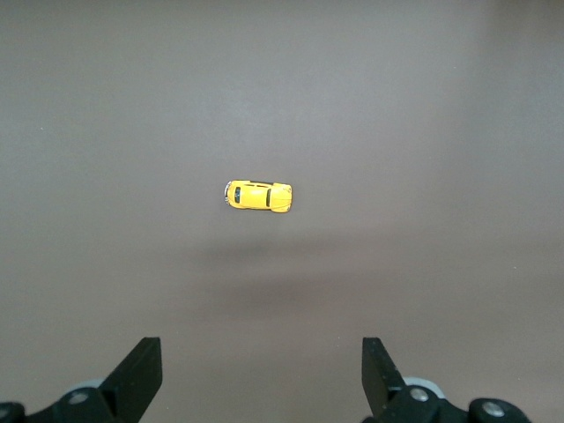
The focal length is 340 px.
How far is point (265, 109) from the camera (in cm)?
56.1
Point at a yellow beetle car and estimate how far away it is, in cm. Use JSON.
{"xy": [243, 194], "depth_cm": 55.3}
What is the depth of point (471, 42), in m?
0.552
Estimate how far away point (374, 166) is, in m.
0.579
